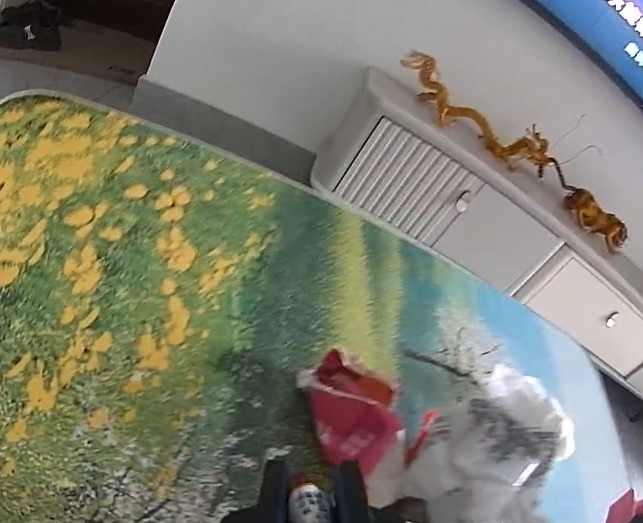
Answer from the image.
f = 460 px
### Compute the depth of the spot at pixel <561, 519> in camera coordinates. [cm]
23.0 cm

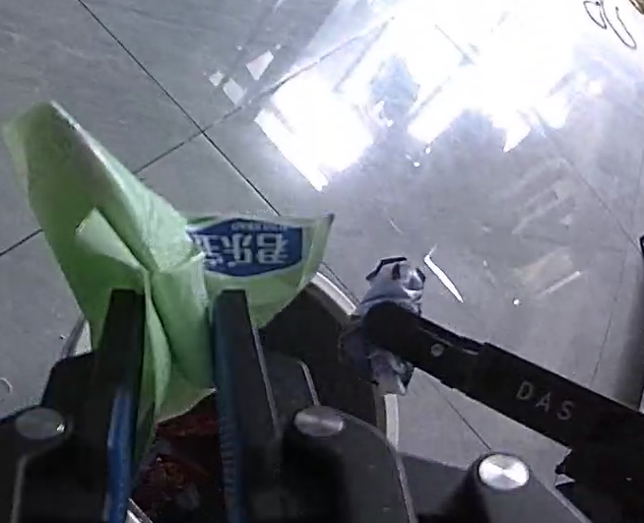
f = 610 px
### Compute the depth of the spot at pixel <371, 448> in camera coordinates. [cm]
8.3 cm

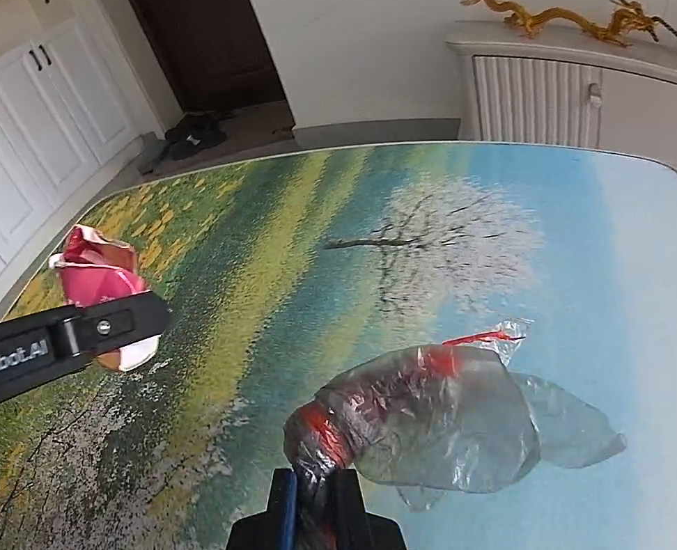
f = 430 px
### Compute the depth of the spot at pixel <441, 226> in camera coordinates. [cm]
23.7 cm

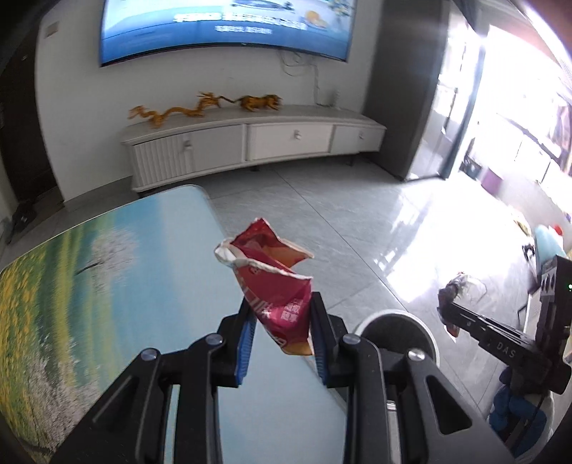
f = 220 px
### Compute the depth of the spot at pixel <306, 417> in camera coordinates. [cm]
15.7 cm

